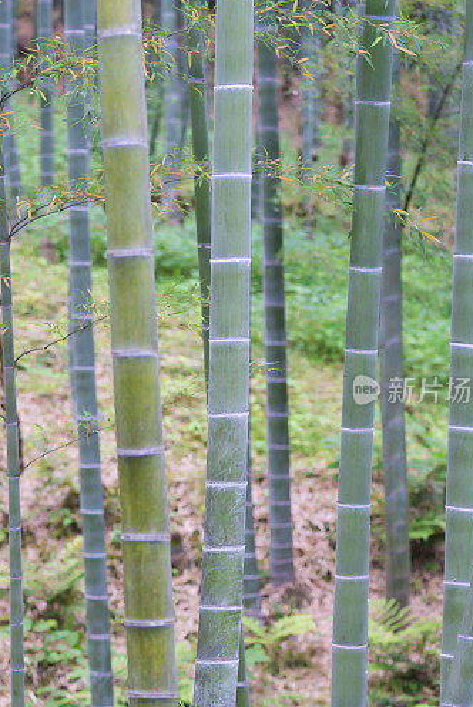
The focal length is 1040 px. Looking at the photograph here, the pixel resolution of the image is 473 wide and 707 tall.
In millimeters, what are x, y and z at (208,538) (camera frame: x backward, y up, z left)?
(-2437, -437, 65)

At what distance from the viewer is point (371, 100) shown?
273 cm

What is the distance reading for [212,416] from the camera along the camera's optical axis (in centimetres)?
238

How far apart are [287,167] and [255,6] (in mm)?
470

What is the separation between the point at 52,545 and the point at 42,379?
1.51 metres

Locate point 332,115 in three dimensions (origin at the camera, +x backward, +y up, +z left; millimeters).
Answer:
(-12129, 2736, -1104)

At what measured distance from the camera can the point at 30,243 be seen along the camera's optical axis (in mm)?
8332

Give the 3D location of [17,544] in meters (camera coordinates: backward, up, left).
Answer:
(-3.13, -0.58, 0.67)

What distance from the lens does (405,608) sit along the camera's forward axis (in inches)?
216

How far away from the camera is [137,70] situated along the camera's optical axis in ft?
5.25

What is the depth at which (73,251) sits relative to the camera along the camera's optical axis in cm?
437

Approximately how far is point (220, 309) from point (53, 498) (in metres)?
4.00

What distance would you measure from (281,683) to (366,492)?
2727 mm

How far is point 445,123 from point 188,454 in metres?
2.52

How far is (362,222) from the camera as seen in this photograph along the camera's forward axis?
272cm

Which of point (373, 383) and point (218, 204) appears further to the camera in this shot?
point (373, 383)

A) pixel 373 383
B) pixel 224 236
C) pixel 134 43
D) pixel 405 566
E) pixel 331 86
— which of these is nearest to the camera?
pixel 134 43

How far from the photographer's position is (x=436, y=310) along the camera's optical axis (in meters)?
8.38

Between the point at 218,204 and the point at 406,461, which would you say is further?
the point at 406,461

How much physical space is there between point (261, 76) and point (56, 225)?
407 centimetres

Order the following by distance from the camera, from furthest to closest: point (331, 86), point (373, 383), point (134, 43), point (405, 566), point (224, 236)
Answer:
point (331, 86) → point (405, 566) → point (373, 383) → point (224, 236) → point (134, 43)

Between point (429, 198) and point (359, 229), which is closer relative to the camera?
point (359, 229)

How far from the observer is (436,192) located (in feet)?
21.1
